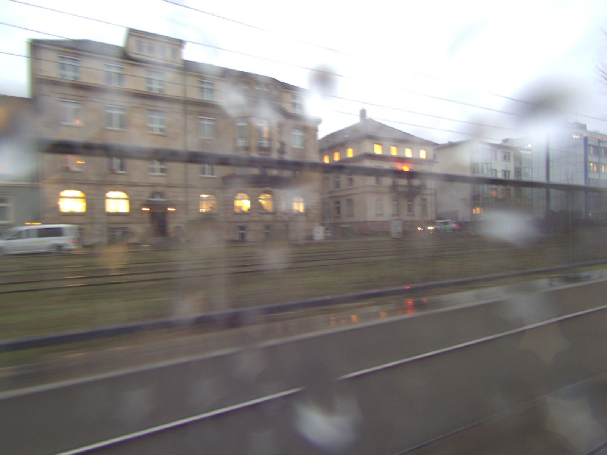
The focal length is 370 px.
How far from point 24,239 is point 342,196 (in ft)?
128

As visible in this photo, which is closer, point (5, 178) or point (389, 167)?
point (5, 178)

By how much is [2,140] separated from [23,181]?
10.9 ft

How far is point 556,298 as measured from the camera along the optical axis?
372 cm

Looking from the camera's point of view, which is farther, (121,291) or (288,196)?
(288,196)

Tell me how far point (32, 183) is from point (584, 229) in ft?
118

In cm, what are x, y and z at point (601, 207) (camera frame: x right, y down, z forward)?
(365, -23, 480)

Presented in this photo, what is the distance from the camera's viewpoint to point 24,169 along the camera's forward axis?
29263mm

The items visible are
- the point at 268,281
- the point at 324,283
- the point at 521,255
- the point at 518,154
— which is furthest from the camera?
the point at 518,154

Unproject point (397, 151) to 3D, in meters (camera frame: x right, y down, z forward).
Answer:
(12.72, -9.90, 51.78)

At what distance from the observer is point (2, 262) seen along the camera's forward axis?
1119 cm

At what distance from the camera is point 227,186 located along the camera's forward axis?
7.01 feet

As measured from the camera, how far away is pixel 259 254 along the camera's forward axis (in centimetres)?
1210

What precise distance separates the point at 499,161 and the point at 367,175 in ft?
96.7

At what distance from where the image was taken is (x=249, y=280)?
6444mm

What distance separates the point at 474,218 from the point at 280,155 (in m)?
38.9

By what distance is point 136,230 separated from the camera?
184cm

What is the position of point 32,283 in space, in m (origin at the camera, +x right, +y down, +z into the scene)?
(-5.06, 1.01, 6.70)

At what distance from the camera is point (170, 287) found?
18.7 feet

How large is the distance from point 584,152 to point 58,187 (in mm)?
92882

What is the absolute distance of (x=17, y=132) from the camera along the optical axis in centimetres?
2904

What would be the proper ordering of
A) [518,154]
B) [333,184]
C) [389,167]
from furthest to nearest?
[518,154] → [333,184] → [389,167]
